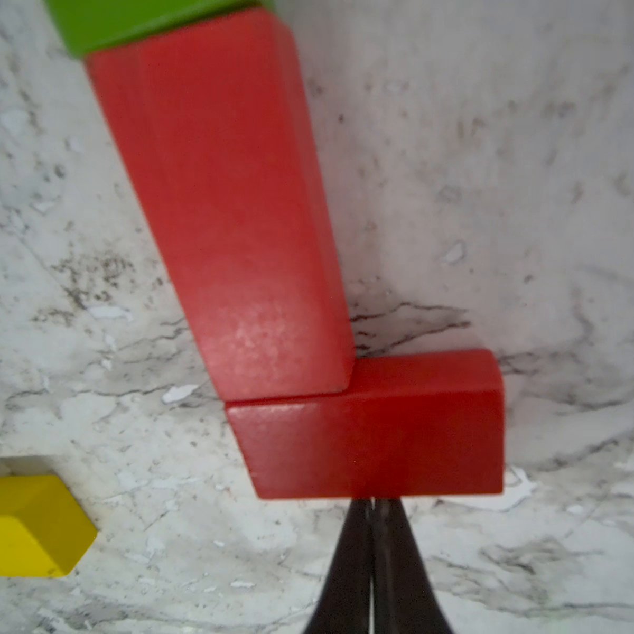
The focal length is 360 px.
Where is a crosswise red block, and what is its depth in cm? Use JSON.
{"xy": [377, 425], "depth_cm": 7.4}
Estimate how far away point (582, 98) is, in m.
0.060
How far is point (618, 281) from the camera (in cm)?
7.2
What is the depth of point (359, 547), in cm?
7.5
